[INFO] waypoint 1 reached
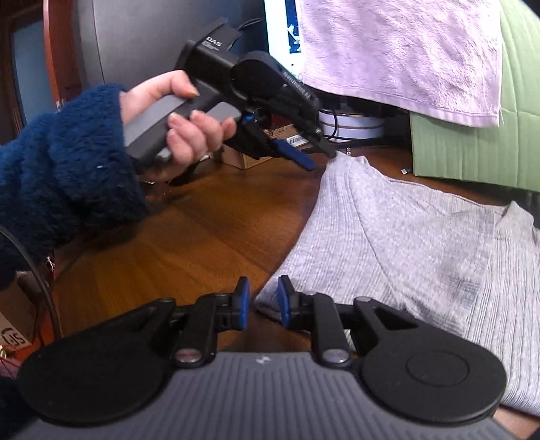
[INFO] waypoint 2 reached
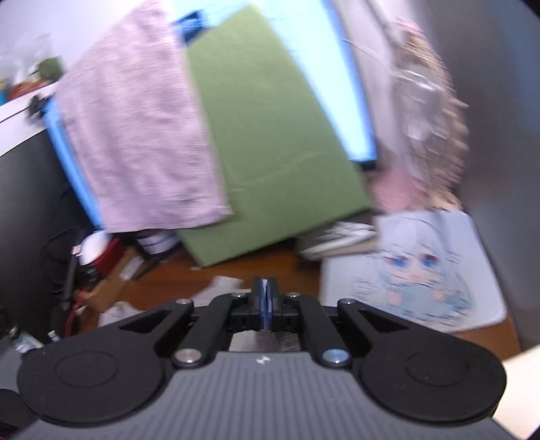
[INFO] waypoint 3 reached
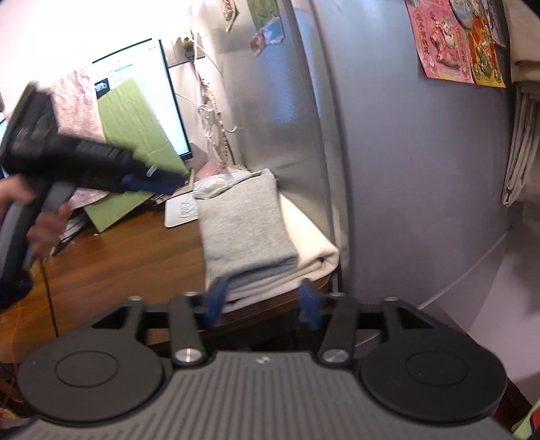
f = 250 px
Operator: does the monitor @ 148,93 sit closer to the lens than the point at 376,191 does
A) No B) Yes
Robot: A
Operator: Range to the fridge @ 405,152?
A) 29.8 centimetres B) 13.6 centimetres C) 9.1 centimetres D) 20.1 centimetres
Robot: D
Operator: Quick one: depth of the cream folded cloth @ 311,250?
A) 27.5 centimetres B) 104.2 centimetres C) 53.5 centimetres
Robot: A
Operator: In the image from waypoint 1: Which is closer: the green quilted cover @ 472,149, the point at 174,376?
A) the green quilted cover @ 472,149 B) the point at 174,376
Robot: B
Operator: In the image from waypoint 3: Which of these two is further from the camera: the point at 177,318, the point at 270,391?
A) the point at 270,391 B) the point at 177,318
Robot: B
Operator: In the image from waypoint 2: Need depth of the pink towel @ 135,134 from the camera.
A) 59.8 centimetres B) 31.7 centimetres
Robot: B
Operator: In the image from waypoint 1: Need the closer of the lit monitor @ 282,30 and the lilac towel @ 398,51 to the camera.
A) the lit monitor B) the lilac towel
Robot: B
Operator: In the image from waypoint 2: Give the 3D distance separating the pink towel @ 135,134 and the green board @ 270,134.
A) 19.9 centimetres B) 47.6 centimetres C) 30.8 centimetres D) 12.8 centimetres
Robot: A
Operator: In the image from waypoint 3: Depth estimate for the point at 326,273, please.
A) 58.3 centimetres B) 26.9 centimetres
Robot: B
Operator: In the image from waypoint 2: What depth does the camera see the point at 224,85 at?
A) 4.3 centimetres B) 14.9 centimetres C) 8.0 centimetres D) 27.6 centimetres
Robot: D
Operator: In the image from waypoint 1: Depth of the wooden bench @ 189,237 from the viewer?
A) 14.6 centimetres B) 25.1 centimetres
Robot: B
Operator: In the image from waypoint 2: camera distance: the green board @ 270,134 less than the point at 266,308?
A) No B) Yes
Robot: A
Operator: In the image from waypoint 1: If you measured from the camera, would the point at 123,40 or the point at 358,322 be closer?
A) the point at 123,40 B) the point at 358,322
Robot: B
